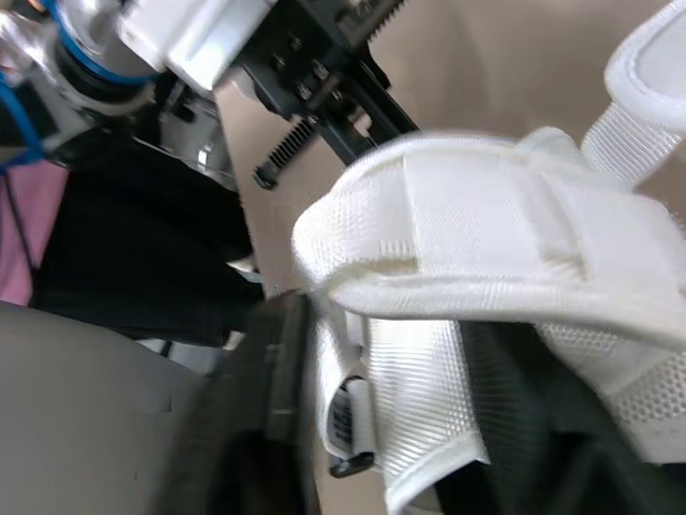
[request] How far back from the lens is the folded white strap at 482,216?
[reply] 2.7 inches
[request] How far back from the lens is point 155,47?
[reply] 4.5 inches
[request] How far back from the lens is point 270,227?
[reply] 10.0 inches
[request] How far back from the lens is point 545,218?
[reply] 2.7 inches
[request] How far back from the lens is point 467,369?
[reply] 3.2 inches
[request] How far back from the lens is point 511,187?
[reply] 2.9 inches
